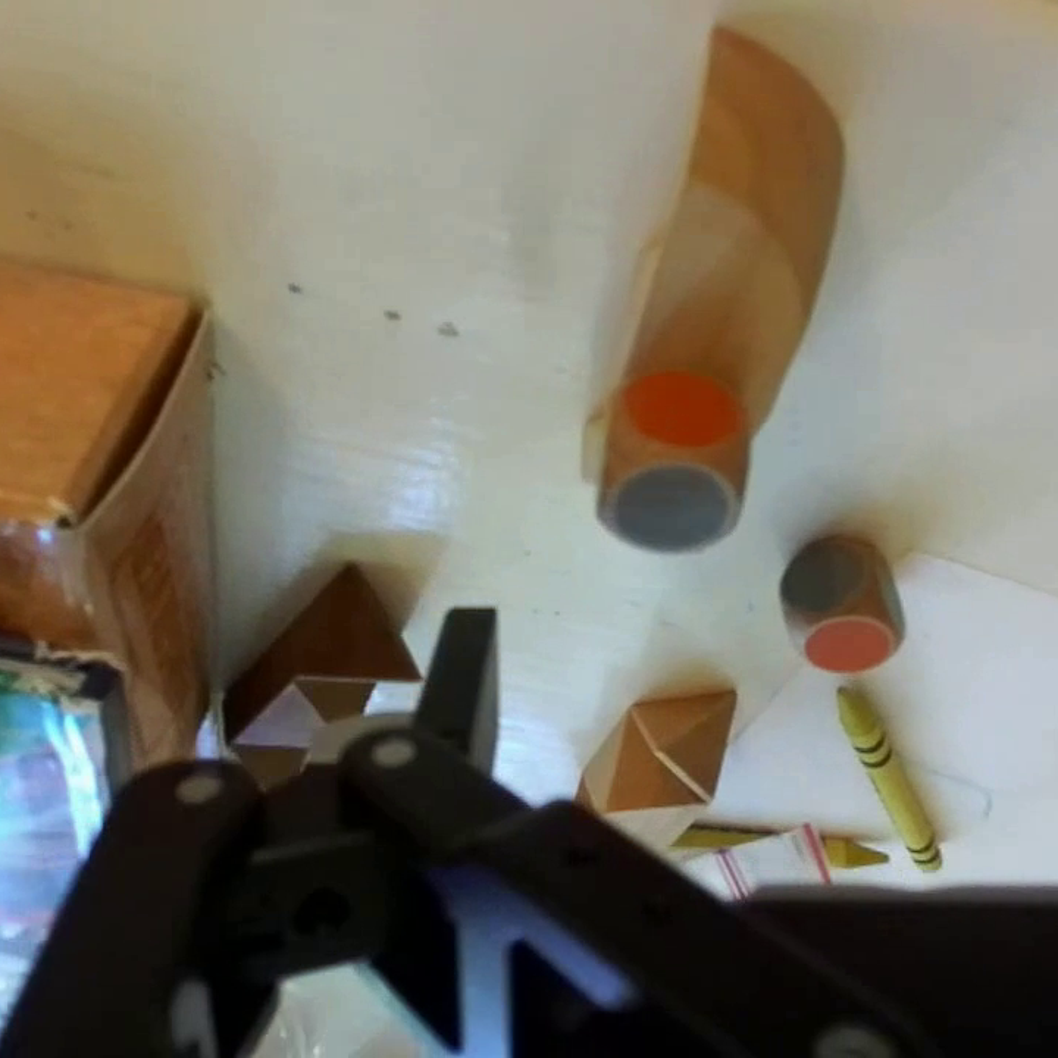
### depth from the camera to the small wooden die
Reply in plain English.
The camera is 197 mm from the small wooden die.

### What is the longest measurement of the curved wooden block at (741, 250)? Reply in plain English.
67 mm end to end.

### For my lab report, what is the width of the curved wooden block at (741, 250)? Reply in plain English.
Approximately 23 mm.

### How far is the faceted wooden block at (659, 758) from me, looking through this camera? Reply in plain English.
Roughly 241 mm from the viewpoint.

